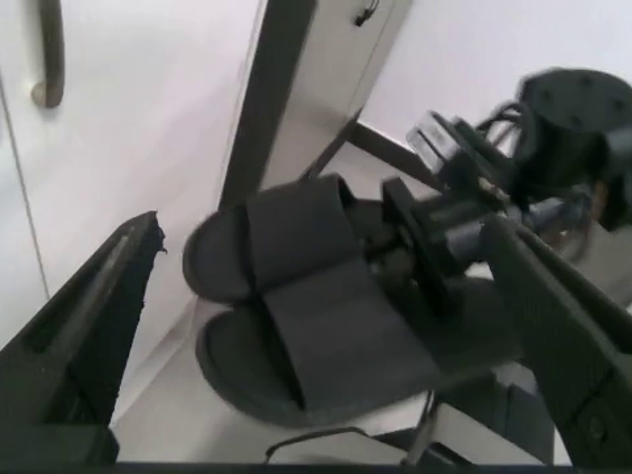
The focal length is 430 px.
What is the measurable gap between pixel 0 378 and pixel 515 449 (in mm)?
514

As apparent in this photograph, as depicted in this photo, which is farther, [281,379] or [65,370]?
[281,379]

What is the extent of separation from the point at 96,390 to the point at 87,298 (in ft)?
0.063

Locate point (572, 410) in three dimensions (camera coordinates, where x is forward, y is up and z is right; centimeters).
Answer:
(9.0, -3.6, 5.3)

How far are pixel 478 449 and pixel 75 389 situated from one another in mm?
473

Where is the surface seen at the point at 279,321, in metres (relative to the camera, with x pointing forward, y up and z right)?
(0.261, -0.052, -0.024)

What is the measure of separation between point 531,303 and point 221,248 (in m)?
0.237

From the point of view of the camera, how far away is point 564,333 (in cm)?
9.2

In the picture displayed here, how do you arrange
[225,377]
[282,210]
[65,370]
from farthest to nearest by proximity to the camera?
[282,210] > [225,377] > [65,370]

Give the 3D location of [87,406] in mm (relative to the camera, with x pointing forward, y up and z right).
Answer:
(79, -33, -45)

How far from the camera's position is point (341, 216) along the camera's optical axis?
12.01 inches

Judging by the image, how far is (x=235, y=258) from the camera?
30.2 centimetres

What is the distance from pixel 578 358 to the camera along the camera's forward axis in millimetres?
88

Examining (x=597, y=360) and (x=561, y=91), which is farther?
(x=561, y=91)

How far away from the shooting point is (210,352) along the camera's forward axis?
25.6 cm

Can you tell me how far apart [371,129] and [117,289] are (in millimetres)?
1451

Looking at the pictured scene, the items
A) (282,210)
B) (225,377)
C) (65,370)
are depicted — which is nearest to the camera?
(65,370)

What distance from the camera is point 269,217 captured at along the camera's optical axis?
0.306 meters

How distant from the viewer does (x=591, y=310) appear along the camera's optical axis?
9.2 cm

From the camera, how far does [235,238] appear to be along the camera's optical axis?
31.3 cm

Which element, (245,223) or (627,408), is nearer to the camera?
(627,408)

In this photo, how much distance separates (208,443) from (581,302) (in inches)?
27.86

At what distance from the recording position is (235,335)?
0.873 ft
